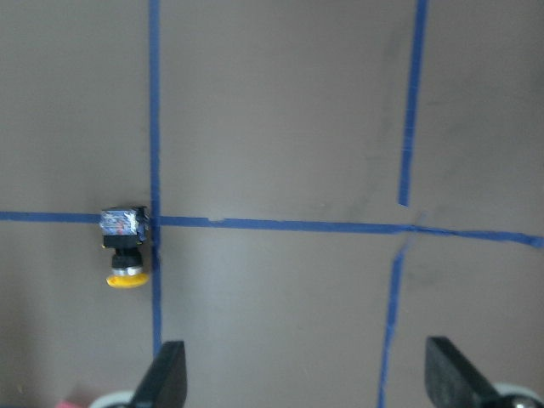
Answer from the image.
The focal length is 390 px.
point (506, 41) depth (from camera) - 34.3 centimeters.
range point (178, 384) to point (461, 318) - 33.8 centimeters.
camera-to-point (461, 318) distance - 38.9 centimeters.
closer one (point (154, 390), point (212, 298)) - Point (154, 390).
